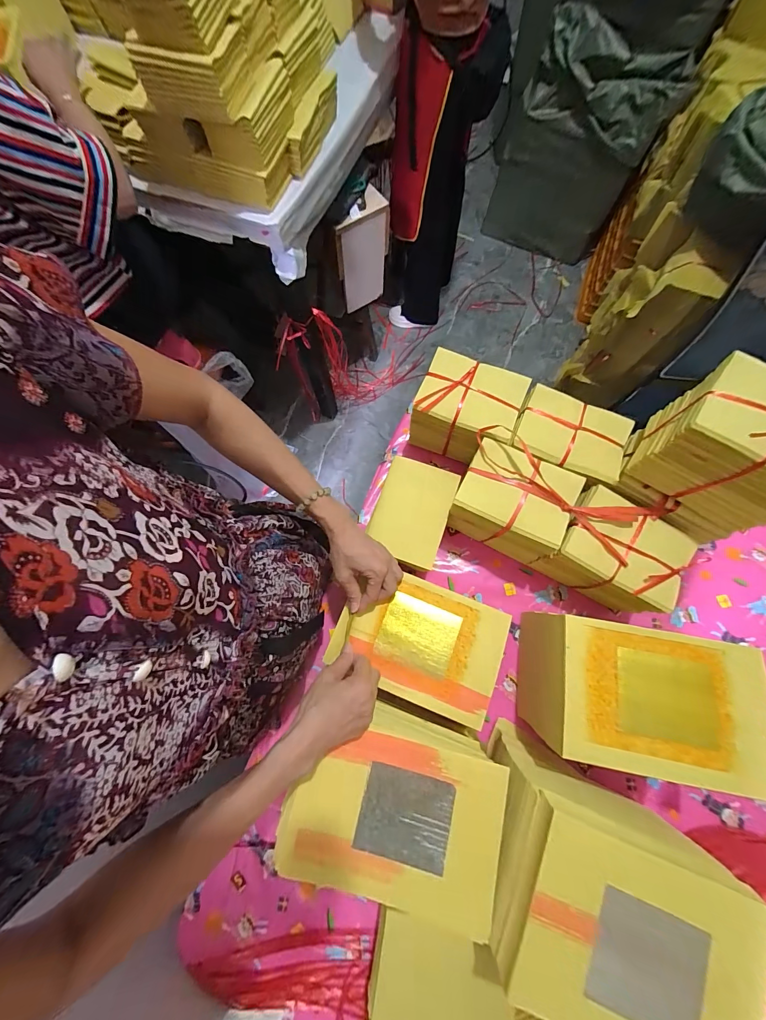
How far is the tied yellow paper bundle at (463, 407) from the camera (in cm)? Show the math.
Edges: (416, 393), (514, 427)
Actual span ~ 18.5 cm
Span in pixels = sqrt((514 - 416)**2 + (427 - 393)**2) = 104 px
Focal length ~ 350 px
Depth = focal length * actual span / span in pixels = 350 * 18.5 / 104 = 62.3 cm
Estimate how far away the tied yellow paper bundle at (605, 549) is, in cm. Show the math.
Edges: (567, 528), (679, 594)
Actual span ~ 20.5 cm
Span in pixels = sqrt((679 - 567)**2 + (594 - 528)**2) = 130 px
Depth = focal length * actual span / span in pixels = 350 * 20.5 / 130 = 55.2 cm
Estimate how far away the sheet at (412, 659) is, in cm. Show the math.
Edges: (342, 612), (497, 677)
Actual span ~ 24.1 cm
Span in pixels = sqrt((497 - 342)**2 + (677 - 612)**2) = 168 px
Depth = focal length * actual span / span in pixels = 350 * 24.1 / 168 = 50.2 cm
